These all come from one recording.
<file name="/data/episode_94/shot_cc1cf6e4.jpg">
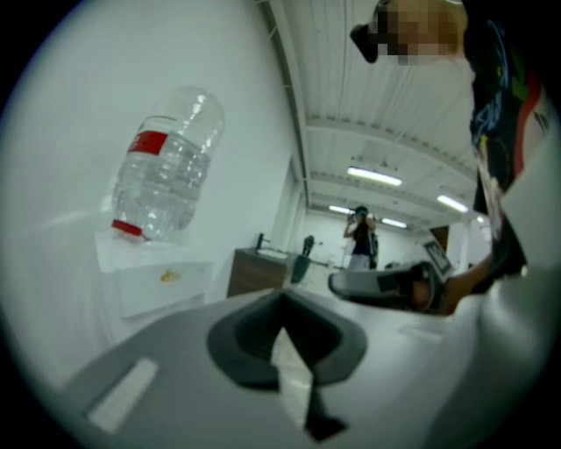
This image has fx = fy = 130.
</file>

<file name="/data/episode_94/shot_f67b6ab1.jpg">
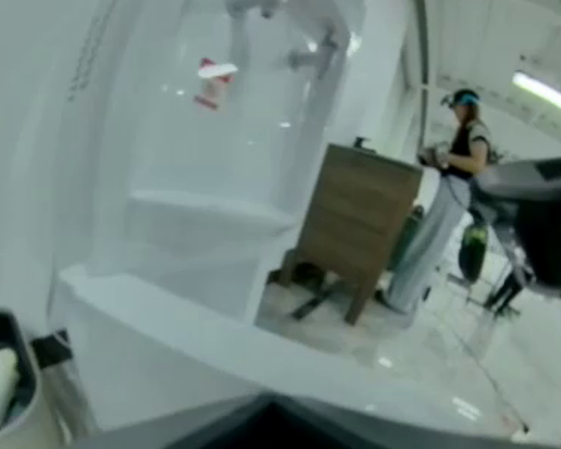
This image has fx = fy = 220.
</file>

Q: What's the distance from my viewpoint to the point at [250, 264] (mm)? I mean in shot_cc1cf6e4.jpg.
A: 1053 mm
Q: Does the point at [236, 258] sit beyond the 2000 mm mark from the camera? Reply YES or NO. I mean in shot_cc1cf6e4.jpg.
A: NO
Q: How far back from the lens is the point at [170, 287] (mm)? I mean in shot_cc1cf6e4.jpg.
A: 235 mm
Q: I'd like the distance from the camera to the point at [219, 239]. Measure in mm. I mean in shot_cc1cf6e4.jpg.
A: 891 mm
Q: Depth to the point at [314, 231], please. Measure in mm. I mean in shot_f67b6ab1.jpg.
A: 1068 mm
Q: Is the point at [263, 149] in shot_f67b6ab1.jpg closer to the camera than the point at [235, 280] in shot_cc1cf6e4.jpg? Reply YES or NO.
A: YES
